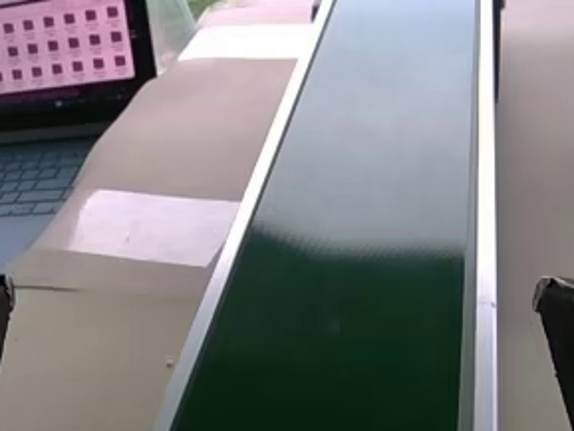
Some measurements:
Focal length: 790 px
(1) Give me the depth of the point at (x=420, y=428). (in m)
Solution: 0.207m
(2) What's the depth of the point at (x=312, y=386) in this frame? (in m)
Solution: 0.224m
(3) I want to know how far the point at (x=424, y=0) is from the camera. (in m)
Solution: 0.455m
(4) Calculate the distance from the point at (x=352, y=179) to the point at (x=420, y=428). (in m)
Solution: 0.127m
(5) What depth would a depth sensor at the camera report for the point at (x=392, y=251)? (in m)
Solution: 0.272m
